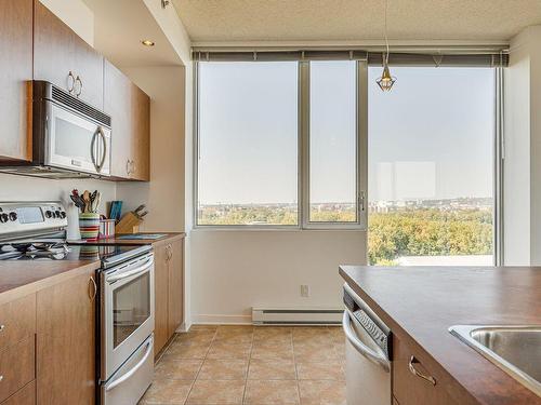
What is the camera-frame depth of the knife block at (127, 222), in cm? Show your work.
Edges: (117, 222), (142, 222)
True size across the line of sight: about 22.2 cm
Size in pixels = 142 - 117 = 25 px
Focal length: about 350 px
Distance from the camera = focal length * true size / size in pixels = 350 * 22.2 / 25 = 310.8 cm
